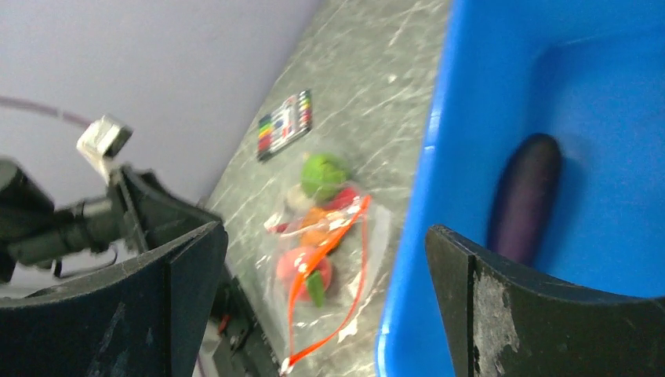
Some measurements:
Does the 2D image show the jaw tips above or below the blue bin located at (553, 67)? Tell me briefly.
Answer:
In the 2D image, the jaw tips are below the blue bin located at (553, 67).
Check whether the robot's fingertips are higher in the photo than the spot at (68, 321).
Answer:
Yes.
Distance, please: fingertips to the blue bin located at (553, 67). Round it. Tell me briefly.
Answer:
Approximately 33 centimetres.
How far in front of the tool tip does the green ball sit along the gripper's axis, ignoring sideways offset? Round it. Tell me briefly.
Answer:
About 22 centimetres, forward only.
